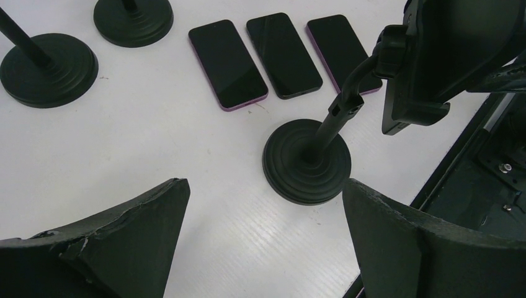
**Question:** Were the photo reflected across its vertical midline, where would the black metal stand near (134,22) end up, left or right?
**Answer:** right

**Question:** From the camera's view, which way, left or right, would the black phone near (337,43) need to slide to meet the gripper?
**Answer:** left

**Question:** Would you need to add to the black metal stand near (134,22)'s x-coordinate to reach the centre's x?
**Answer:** yes

